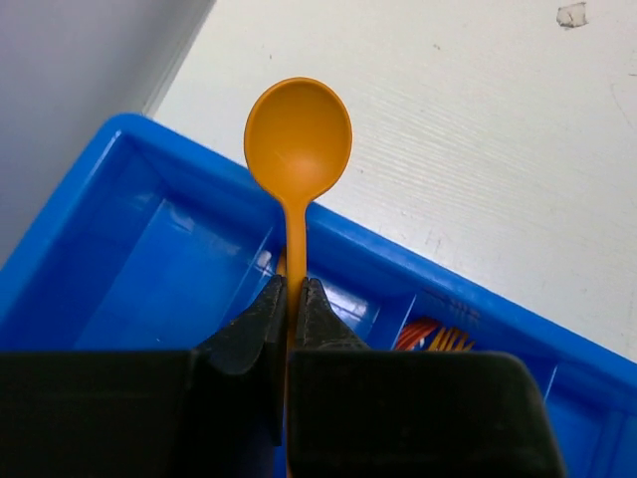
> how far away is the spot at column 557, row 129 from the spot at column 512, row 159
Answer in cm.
5
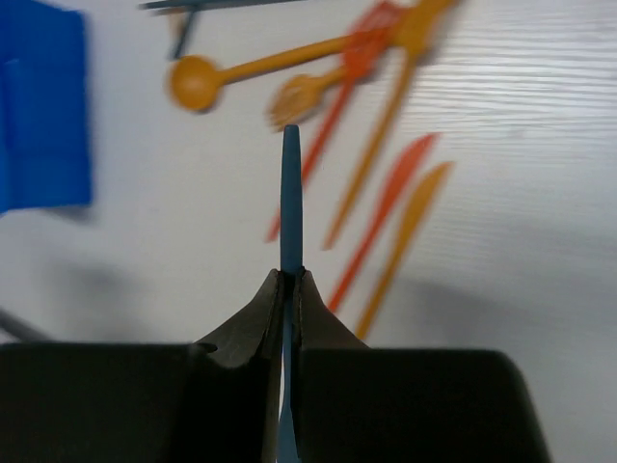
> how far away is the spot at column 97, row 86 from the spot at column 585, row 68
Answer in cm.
39
